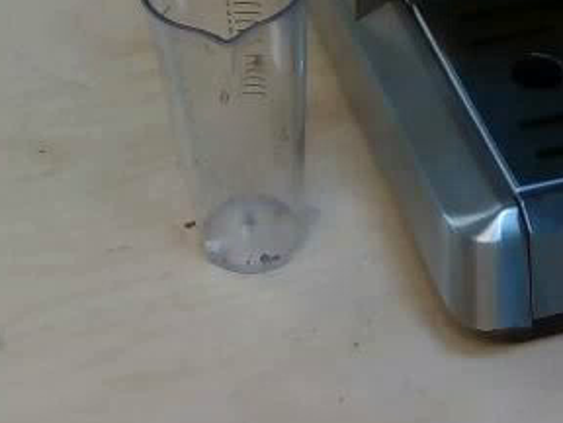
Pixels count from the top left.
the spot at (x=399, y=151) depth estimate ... 42 centimetres
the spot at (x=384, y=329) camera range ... 42 centimetres
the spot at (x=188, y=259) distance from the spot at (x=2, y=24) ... 18 centimetres
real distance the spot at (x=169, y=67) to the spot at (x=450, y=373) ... 14 centimetres
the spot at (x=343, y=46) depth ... 48 centimetres
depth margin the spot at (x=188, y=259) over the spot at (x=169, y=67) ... 7 centimetres
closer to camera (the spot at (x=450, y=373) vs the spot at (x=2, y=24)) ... the spot at (x=450, y=373)
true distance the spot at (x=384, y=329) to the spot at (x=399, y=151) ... 6 centimetres
